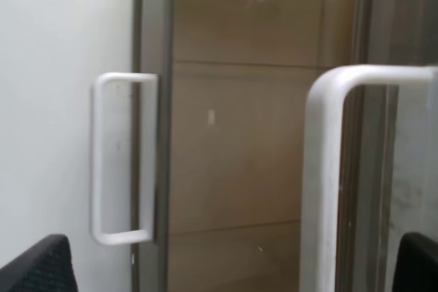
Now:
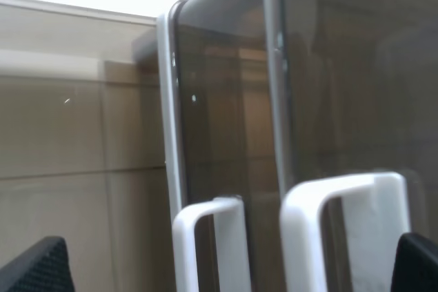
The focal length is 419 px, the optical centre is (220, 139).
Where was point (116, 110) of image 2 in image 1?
[332, 12]
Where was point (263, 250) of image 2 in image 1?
out of view
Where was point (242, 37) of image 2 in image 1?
out of view
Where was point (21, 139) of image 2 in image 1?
[259, 33]
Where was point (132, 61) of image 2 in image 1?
out of view
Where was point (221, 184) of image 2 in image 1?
out of view
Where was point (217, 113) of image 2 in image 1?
out of view
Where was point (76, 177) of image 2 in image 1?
[295, 70]
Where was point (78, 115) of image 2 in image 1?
[303, 15]
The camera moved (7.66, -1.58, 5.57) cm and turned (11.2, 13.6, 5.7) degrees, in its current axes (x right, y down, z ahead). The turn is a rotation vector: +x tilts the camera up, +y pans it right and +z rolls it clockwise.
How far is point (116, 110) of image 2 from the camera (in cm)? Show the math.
In image 1: (332, 12)
Lens distortion: small
With the camera's turn undone = (332, 12) rotated by (-11.2, -13.6, -5.7) degrees = (219, 95)
Parallax in x = 219 - 116 = 103 px
Pixels from centre = 219 - 220 = -1 px
Depth = (focal length * move right - pixels from centre * move ahead) / parallax = (419 * 7.66 - (-1) * 5.57) / 103 = (3209.54 - (-5.57)) / 103 = 3215.11 / 103 = 31.2 cm
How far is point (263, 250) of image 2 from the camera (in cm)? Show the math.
In image 1: out of view, so can't triangulate
Depth ~ 19.7 cm
